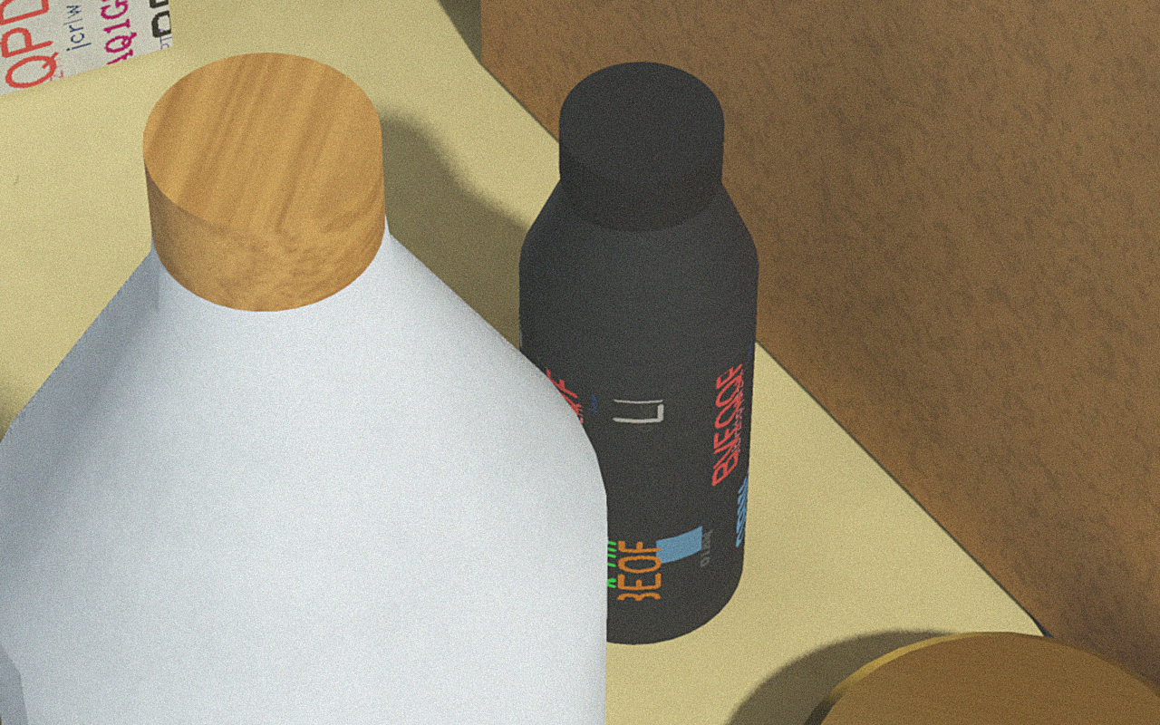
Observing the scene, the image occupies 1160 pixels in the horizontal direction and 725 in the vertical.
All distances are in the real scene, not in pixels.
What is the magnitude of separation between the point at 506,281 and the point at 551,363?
0.120m

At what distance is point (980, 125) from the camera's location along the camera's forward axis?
2.700 feet

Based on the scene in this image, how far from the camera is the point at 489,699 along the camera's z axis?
0.601 meters

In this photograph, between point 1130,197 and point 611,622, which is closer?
point 1130,197

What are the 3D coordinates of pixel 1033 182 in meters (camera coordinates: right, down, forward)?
(0.083, -0.033, 0.817)

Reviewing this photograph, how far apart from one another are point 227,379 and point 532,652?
6.2 cm

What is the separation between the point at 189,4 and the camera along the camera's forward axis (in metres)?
1.010

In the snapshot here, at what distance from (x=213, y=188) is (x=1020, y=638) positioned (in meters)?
0.330

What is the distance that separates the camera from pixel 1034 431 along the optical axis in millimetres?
862

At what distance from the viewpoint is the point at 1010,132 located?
0.815 m

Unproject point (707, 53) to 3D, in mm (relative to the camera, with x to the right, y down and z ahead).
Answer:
(26, -62, 902)

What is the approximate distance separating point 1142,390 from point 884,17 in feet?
0.277

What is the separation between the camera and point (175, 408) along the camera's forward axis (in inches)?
22.77

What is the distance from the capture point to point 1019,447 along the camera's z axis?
2.853 ft

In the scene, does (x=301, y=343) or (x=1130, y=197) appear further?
(x=1130, y=197)

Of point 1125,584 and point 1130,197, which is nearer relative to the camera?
point 1130,197

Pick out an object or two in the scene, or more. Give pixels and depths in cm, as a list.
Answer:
- bottle (651, 337): 82.6 cm

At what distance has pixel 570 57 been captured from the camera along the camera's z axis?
956 millimetres
